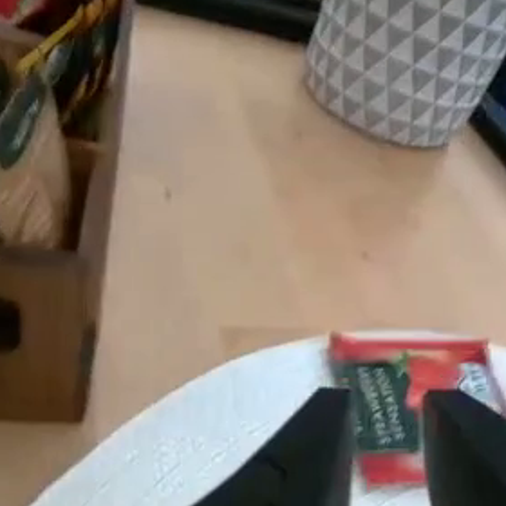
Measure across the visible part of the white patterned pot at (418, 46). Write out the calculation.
True size ~ 13.2 cm
Opposite edges: (306, 60), (503, 60)
Size in the image = 503 - 306 = 197 px
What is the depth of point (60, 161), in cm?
17.1
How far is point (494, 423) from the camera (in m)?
0.083
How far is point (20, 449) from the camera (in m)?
0.167
